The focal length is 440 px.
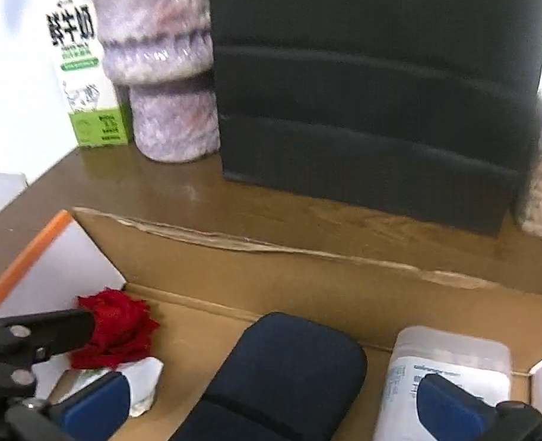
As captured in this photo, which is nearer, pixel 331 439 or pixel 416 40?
pixel 331 439

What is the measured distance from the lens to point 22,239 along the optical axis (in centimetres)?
37.4

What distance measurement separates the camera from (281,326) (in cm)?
24.1

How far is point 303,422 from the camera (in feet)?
0.633

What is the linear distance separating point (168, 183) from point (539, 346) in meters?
0.344

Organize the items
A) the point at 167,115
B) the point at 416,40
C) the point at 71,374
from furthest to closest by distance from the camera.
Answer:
1. the point at 167,115
2. the point at 416,40
3. the point at 71,374

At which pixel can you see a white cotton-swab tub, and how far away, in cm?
(399, 412), 17.9 cm

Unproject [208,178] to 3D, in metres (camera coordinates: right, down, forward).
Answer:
(-0.060, -0.041, 0.422)

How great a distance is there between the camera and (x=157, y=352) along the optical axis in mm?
263

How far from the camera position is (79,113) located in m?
0.474

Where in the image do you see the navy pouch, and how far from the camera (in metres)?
[269, 408], 0.199 metres

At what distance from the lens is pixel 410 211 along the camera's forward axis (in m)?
0.354

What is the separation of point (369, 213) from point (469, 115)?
0.394 feet

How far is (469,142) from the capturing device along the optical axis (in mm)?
300

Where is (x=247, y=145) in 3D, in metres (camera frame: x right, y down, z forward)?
(-0.020, -0.066, 0.387)

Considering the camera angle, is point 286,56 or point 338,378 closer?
point 338,378

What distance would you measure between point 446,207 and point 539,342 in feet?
0.495

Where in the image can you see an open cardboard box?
(334, 253)

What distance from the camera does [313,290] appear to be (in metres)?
0.244

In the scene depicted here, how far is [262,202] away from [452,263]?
0.550 ft
